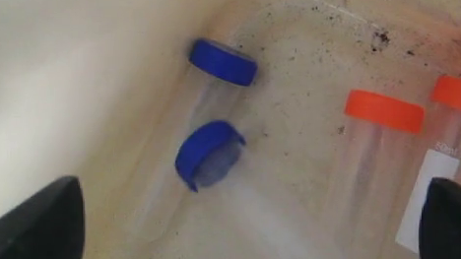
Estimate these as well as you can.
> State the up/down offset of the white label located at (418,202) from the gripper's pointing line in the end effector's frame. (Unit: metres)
Nudge it 0.009 m up.
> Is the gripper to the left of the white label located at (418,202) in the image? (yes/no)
Yes.
